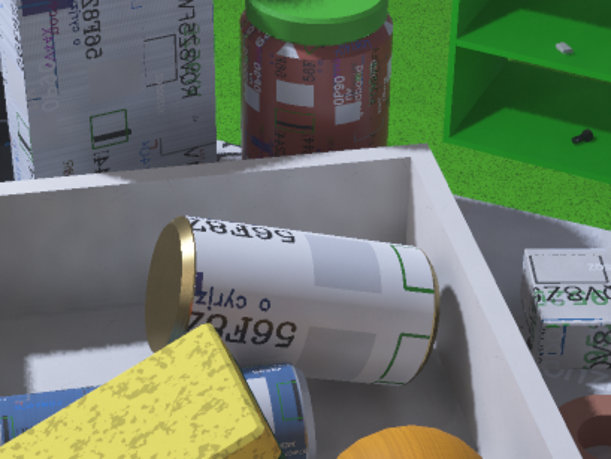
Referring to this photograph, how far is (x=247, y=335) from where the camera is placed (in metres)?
0.708

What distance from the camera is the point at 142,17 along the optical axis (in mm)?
794

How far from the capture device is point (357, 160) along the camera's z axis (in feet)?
2.651

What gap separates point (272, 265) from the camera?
71.1 cm

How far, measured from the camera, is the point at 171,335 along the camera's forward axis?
70.4 centimetres

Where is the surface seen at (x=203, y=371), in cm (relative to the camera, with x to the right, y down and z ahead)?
(-3.8, 5.4, 61.8)

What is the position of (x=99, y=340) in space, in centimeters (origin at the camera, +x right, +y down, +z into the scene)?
(-10.1, 5.4, 80.4)

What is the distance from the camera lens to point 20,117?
0.809 m

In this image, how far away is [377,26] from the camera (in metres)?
0.815

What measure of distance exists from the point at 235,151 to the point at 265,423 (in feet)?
1.233

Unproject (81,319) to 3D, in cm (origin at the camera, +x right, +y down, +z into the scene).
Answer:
(-11.1, 4.5, 81.8)

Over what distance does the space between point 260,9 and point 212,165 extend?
80 mm

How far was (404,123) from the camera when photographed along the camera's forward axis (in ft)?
9.025

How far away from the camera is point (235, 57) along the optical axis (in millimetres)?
2929
